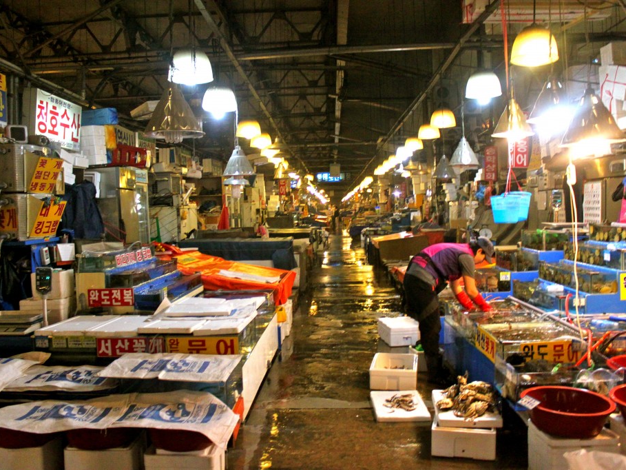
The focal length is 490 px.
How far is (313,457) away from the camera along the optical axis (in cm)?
388

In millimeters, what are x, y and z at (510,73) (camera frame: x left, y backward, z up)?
(-3854, -9660, 3150)

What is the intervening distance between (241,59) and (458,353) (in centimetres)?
620

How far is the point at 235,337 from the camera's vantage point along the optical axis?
4143mm

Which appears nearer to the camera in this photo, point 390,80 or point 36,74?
point 36,74

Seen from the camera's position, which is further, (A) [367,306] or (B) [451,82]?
(B) [451,82]

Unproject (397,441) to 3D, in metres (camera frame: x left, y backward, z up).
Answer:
(-0.70, -4.10, -1.71)

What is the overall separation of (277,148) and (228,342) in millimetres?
13851

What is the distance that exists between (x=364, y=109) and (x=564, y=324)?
17082 millimetres

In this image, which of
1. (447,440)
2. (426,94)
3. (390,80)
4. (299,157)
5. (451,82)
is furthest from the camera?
(299,157)

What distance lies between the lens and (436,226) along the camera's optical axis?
45.4ft

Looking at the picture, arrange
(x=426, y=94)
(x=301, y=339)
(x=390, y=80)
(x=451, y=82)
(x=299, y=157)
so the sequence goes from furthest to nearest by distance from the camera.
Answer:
(x=299, y=157), (x=390, y=80), (x=451, y=82), (x=426, y=94), (x=301, y=339)

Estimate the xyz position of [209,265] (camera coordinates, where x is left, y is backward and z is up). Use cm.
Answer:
(153, -728, -46)

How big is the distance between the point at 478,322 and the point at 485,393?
0.94m

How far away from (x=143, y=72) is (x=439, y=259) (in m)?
8.15

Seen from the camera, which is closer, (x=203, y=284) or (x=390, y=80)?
(x=203, y=284)

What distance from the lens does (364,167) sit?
36749 mm

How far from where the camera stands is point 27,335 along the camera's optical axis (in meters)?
4.45

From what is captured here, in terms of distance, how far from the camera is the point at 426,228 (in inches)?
536

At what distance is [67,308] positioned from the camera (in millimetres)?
4940

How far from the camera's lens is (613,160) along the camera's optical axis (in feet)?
25.2

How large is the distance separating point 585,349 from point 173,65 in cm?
543

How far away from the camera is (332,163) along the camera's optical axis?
34.9 m
